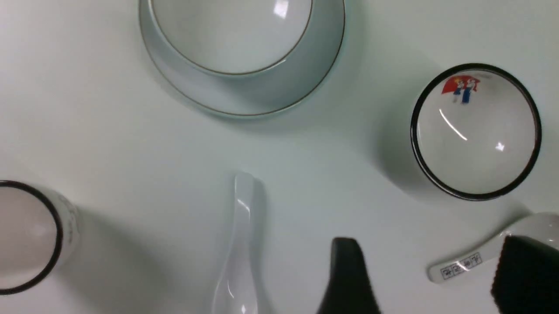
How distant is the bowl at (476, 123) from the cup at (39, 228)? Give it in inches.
14.8 in
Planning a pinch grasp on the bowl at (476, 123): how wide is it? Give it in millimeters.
113 mm
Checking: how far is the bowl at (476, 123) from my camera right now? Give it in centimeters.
36.8 cm
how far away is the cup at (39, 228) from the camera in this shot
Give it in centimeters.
29.5 cm
